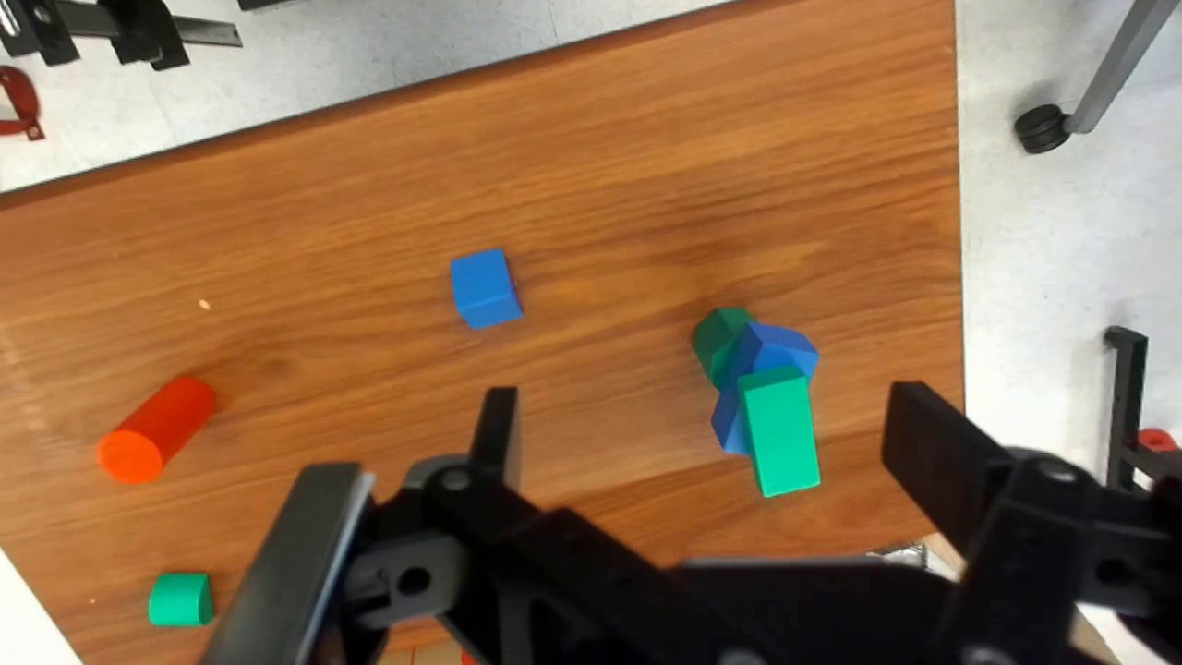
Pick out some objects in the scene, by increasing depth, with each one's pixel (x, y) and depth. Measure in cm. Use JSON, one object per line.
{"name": "green rectangular block", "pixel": [776, 403], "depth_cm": 31.1}
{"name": "blue block", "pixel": [758, 347], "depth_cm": 32.4}
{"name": "red cylinder", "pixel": [138, 451], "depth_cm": 32.6}
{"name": "blue block", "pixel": [728, 422], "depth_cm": 33.6}
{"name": "blue block", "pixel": [483, 288], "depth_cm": 35.4}
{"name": "dark green block", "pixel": [714, 338], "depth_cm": 36.3}
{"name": "green cylinder", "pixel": [175, 599], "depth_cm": 41.3}

